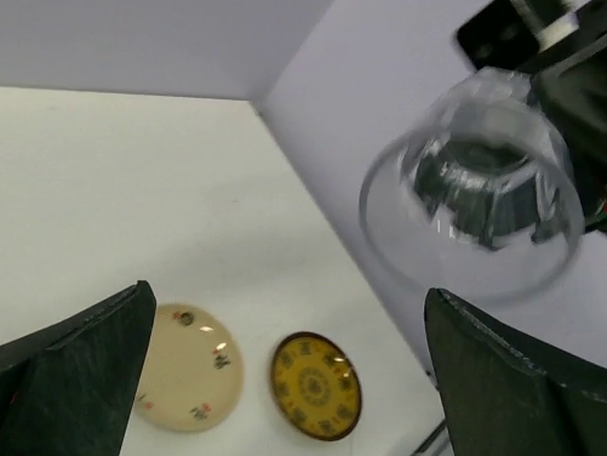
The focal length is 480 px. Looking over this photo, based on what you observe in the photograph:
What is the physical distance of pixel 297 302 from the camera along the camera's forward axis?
72.7cm

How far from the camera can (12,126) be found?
2.007 feet

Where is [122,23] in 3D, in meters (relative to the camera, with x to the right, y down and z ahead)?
(-0.250, -0.283, 0.661)

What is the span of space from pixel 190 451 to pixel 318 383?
0.681 ft

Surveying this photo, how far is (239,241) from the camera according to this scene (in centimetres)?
72.9

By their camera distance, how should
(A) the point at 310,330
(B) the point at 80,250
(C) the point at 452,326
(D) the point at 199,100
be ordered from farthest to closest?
(D) the point at 199,100 > (A) the point at 310,330 > (B) the point at 80,250 > (C) the point at 452,326

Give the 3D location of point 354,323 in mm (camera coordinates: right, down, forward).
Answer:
(84, 156, 775)

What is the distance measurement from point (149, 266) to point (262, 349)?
185mm

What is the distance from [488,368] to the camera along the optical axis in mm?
97

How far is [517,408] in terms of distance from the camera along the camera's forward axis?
8.3 centimetres

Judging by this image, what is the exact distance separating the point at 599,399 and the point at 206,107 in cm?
88.3

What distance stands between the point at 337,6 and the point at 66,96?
49.1 cm

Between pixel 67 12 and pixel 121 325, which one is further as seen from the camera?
pixel 67 12

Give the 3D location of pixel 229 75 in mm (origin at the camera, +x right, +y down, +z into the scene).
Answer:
(-136, -281, 883)

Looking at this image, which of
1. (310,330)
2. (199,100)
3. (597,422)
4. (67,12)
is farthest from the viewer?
(199,100)

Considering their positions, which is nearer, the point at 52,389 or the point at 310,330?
the point at 52,389

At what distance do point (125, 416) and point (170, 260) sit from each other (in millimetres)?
524

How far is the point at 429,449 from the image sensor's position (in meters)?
0.710

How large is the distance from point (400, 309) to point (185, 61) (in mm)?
570

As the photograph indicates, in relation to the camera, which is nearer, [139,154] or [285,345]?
[285,345]

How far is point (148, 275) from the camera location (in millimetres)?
600

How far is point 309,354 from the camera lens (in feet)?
2.207

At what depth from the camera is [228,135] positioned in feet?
2.854
